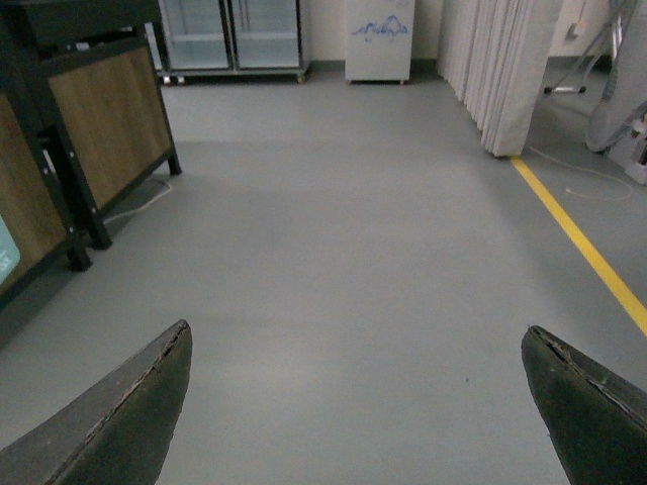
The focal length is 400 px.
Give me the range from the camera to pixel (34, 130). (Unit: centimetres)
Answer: 110.1 centimetres
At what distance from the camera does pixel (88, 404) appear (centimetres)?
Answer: 7.0 centimetres
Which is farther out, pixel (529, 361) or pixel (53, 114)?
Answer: pixel (53, 114)
